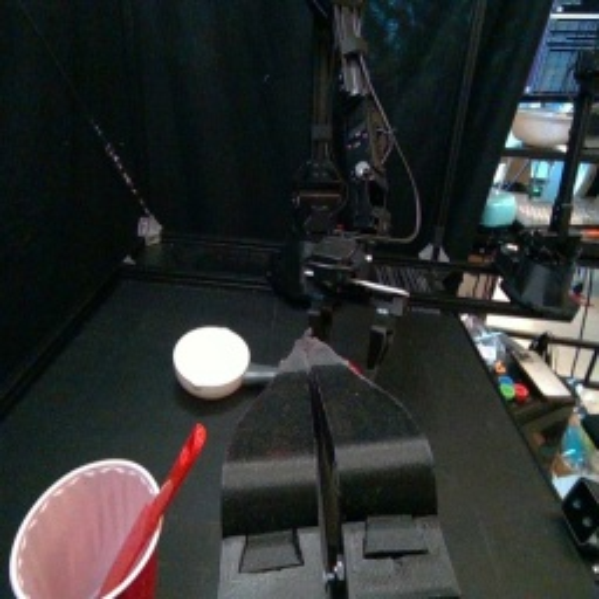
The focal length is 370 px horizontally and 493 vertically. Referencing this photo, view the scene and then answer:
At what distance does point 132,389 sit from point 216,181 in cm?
51.2

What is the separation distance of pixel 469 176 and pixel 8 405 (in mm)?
941

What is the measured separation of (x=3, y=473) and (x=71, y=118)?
42.5 cm

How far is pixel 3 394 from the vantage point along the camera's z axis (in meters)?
0.463

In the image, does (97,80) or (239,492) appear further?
(97,80)

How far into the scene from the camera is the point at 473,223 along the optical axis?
88.8 centimetres

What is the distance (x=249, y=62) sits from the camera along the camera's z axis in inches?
32.99

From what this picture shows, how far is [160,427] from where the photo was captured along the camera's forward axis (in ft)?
1.501

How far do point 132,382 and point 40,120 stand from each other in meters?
0.326

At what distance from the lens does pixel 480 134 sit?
0.853 meters

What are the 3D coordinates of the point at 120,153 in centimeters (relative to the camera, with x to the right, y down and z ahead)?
(-37.5, -23.3, 75.7)

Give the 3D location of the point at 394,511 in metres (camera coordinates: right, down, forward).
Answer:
(0.018, 0.030, 0.071)

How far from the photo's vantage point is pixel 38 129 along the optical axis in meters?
0.534

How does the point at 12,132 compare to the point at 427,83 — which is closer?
the point at 12,132

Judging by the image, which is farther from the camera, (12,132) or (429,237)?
(429,237)

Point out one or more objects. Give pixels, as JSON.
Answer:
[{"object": "cup", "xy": [90, 534]}]

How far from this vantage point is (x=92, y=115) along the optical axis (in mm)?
661

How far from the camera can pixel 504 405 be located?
531 millimetres
